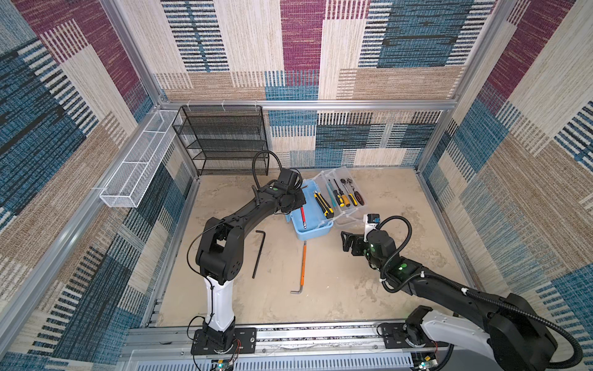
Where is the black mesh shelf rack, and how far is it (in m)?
(220, 139), 1.126 m
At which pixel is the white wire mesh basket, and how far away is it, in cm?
(129, 182), 72.7 cm
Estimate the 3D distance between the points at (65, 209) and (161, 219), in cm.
40.0
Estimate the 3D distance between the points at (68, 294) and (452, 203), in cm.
133.3
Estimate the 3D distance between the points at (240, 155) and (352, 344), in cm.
93.0
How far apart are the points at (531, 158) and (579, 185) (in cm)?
13.8
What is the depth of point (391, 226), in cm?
101.8
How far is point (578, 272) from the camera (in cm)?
56.0
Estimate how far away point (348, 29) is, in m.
0.769
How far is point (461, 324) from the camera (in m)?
0.550
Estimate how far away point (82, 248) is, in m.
0.617
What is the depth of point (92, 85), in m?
0.652
